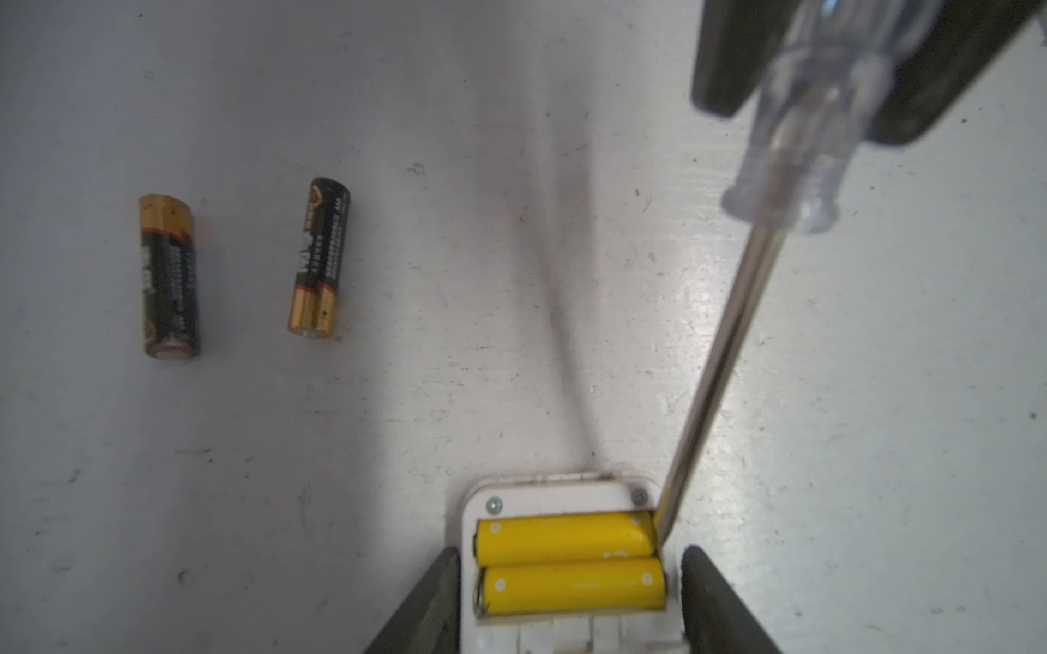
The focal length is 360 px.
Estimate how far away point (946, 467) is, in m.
0.110
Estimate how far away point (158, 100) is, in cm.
11.8
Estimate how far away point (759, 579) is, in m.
0.101
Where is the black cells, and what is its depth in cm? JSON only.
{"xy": [319, 254], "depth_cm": 10.2}
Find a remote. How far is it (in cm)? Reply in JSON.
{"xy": [560, 498], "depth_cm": 9.3}
